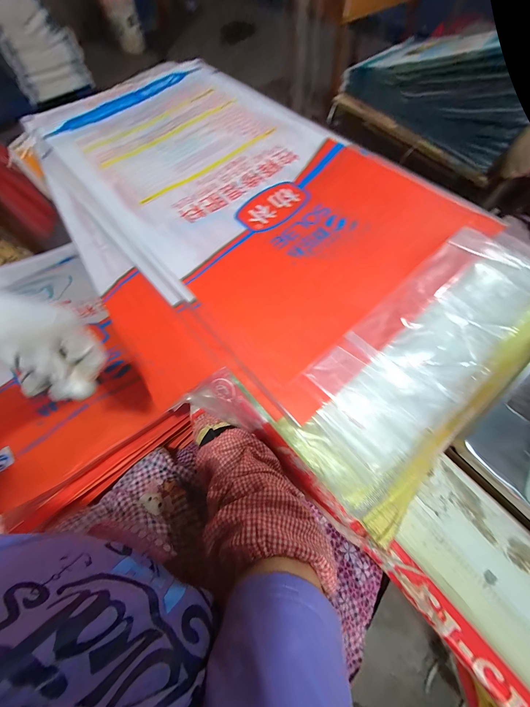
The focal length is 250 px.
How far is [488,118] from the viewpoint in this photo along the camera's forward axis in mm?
1070

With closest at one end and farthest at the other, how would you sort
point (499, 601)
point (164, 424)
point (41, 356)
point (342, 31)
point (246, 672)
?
point (246, 672) < point (41, 356) < point (499, 601) < point (164, 424) < point (342, 31)

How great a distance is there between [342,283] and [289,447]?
0.802 ft

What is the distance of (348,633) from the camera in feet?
1.170

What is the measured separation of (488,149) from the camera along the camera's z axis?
1115 mm

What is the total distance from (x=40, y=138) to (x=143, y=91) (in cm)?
26.5

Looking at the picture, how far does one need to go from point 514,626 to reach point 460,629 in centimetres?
5.1

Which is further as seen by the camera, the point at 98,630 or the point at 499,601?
the point at 499,601

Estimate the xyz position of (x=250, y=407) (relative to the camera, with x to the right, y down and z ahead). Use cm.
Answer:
(-1.9, 7.1, 33.4)

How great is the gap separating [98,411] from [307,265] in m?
0.410

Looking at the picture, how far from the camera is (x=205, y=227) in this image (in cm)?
44.1

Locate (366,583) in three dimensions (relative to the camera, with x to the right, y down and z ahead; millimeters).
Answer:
(159, 360, 399)

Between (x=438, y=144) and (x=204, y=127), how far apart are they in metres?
1.262

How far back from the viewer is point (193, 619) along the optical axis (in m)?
0.184

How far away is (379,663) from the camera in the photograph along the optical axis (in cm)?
76.9

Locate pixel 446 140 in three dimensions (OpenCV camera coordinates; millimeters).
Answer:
(845, -989, 1185)

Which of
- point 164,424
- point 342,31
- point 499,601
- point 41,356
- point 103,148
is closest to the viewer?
point 41,356

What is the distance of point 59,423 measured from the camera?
0.403 metres

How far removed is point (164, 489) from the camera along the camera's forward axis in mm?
368

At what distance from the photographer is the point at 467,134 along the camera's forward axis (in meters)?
1.135

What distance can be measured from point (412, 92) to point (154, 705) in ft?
6.198

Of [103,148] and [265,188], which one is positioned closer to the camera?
[265,188]
